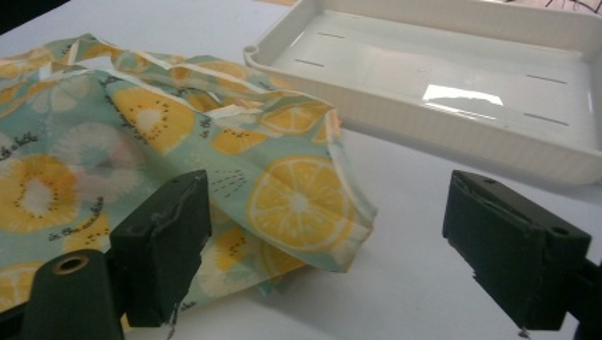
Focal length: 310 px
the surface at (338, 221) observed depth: 5.5 inches
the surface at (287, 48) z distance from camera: 14.1 inches
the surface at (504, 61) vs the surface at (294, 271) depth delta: 4.7 inches
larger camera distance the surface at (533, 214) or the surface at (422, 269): The surface at (422, 269)
